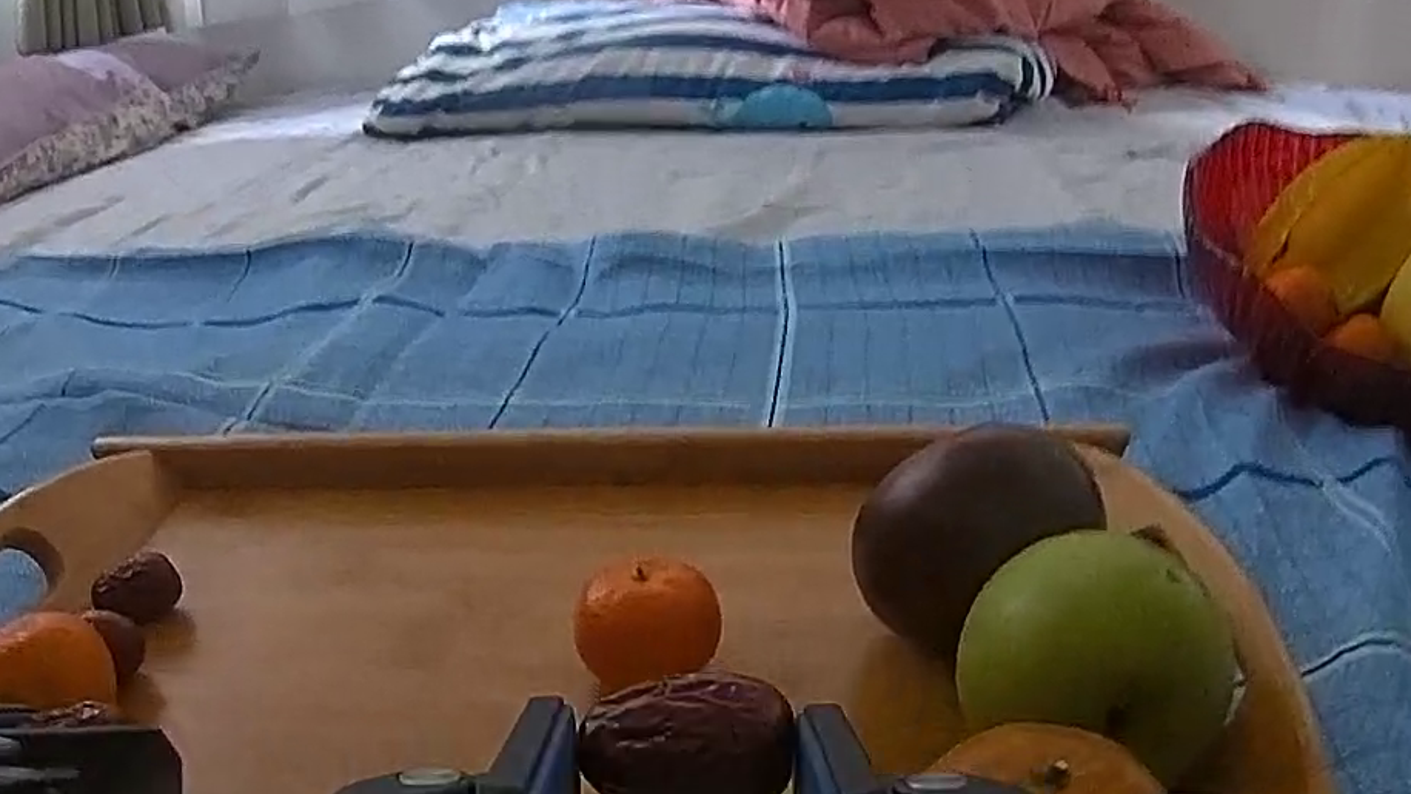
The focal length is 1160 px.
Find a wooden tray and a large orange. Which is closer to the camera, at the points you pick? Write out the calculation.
Wooden tray: at (378, 595), depth ≈ 33.6 cm
Large orange: at (652, 617), depth ≈ 27.9 cm
Depths: 27.9 < 33.6
Closer to the camera: large orange
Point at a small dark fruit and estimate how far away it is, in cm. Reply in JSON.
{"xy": [703, 742], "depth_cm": 13.8}
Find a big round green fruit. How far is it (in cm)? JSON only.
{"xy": [1088, 631], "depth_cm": 22.0}
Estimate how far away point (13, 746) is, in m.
0.135
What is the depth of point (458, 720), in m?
0.283
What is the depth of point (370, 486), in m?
0.399
